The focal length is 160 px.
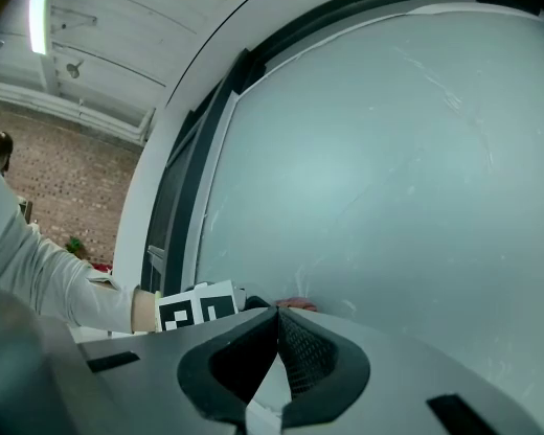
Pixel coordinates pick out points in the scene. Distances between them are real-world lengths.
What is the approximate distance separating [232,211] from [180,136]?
144.2 cm

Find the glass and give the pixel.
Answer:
[406, 176]

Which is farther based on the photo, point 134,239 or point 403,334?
point 134,239

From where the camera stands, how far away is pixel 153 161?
49.27 inches

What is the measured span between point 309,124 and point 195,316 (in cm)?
43.2

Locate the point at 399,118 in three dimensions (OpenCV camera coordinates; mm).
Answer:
(228, -188, 217)

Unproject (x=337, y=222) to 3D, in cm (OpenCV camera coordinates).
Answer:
(11.0, 0.7, 25.4)

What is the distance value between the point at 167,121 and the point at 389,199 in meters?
1.944

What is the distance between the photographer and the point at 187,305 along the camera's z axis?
0.118 m

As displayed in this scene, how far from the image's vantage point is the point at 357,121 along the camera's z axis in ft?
0.907

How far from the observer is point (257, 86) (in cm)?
67.7

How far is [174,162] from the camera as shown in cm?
114.2

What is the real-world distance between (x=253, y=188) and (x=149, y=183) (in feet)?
4.321

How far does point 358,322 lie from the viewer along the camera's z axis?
0.603 feet

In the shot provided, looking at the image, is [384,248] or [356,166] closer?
[384,248]

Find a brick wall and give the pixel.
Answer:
(62, 165)

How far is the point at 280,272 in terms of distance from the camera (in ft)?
0.995

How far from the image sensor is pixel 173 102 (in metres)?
1.384

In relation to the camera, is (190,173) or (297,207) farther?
(190,173)
